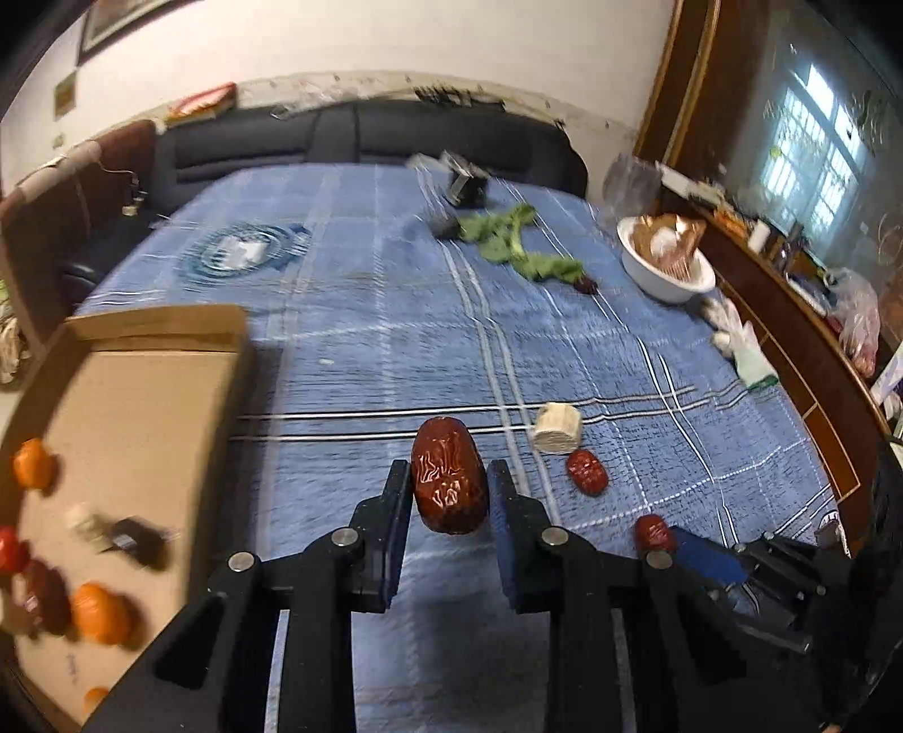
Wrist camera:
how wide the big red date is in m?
0.025m
